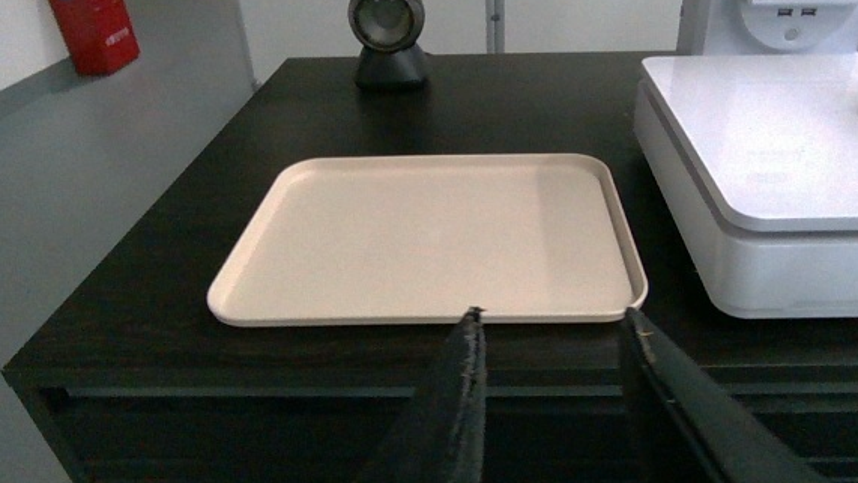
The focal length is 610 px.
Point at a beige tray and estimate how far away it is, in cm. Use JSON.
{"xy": [418, 239], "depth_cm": 48.1}
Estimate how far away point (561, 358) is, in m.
0.374
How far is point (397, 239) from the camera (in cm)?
48.2
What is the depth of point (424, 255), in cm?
46.5
